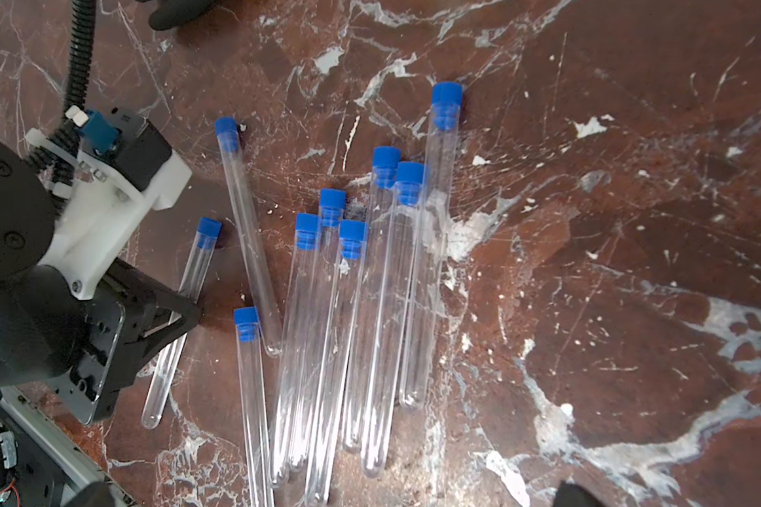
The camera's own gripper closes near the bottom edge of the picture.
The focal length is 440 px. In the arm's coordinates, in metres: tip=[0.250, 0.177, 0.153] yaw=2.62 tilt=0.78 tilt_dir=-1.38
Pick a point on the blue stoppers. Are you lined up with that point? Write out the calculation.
Blue stoppers: pixel (446, 101)
Where the gripper would land if lowered vertically: (494, 388)
Error right in the image ~ -0.016 m
Error up in the image ~ 0.135 m
Image right, in the arm's axes = (cos(yaw), sin(yaw)) = (cos(2.62), sin(2.62)) = (-0.867, 0.498)
Image up, in the arm's axes = (-sin(yaw), cos(yaw)) = (-0.498, -0.867)
Move = error right * image right + error up * image up = -0.016 * (-0.867, 0.498) + 0.135 * (-0.498, -0.867) = (-0.053, -0.125) m
Target = tip + move = (0.250, 0.177) + (-0.053, -0.125) = (0.197, 0.052) m
Length of the move = sqrt((-0.053)**2 + (-0.125)**2) = 0.136 m
Lined up (within 0.02 m)? 0.136 >= 0.02, so no
